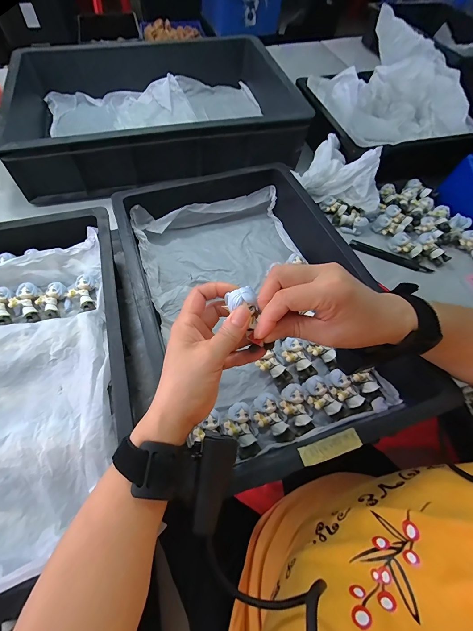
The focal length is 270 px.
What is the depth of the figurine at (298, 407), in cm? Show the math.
Edge pixels: (287, 385), (304, 434)
Physical size ≈ 6.7 cm
Apparent size = √((304 − 287)² + (434 − 385)²) = 52 px
Depth = focal length × physical size / apparent size = 270 × 6.7 / 52 = 34.8 cm
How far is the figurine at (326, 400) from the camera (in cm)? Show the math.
Edge pixels: (306, 380), (338, 420)
Physical size ≈ 6.7 cm
Apparent size = √((338 − 306)² + (420 − 380)²) = 51 px
Depth = focal length × physical size / apparent size = 270 × 6.7 / 51 = 35.5 cm
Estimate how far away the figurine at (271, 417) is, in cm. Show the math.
Edge pixels: (259, 395), (284, 442)
Physical size ≈ 6.7 cm
Apparent size = √((284 − 259)² + (442 − 395)²) = 53 px
Depth = focal length × physical size / apparent size = 270 × 6.7 / 53 = 34.1 cm
